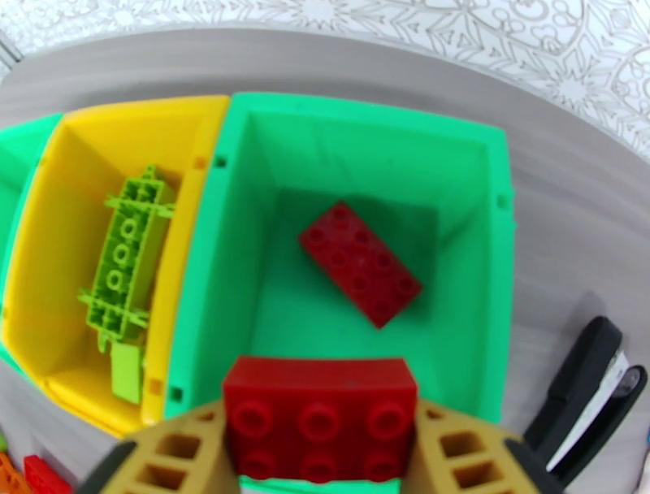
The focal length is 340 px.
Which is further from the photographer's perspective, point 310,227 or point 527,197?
point 527,197

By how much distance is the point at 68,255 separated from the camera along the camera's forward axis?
0.538 ft

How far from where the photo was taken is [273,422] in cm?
6.8

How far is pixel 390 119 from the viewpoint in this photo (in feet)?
0.417

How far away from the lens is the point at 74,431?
0.577 feet

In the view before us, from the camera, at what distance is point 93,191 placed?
0.181 m

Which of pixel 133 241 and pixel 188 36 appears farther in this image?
pixel 188 36

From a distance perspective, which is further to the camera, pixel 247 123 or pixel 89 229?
pixel 89 229

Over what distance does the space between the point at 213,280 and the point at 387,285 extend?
0.088m

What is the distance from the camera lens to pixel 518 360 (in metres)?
0.174

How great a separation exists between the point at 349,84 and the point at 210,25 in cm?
18.3

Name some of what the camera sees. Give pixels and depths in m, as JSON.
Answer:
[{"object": "black stapler", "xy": [586, 390], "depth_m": 0.140}, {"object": "yellow bin", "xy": [49, 243], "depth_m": 0.146}, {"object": "red brick", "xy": [318, 409], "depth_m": 0.066}, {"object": "end green bin", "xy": [492, 243], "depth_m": 0.114}]

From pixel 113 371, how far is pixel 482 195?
0.664 ft

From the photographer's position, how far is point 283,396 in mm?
68

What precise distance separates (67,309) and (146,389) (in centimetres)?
11.4

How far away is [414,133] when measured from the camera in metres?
0.128

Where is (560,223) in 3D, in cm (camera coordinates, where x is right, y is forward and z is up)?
(16.7, 19.2, 1.9)

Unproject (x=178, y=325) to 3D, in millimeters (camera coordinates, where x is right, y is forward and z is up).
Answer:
(-51, 110, -27)
